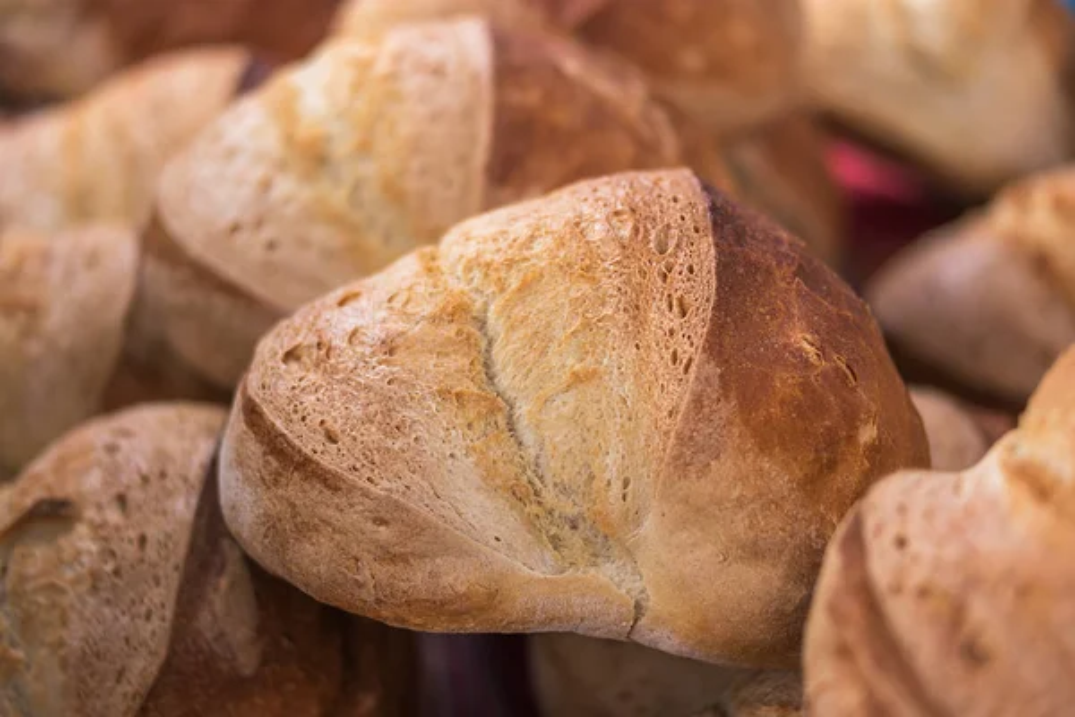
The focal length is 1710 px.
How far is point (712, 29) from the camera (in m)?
0.390
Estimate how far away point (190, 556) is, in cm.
29.4
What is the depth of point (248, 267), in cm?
32.7
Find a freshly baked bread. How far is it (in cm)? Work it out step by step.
Location: (576, 429)
Edges: (221, 461), (903, 391)
Size in pixels = √((903 - 221)² + (461 - 391)²) = 686 px
True size ≈ 11.0 cm
Distance from the camera = focal length × true size / size in pixels = 1710 × 11.0 / 686 = 27.4 cm
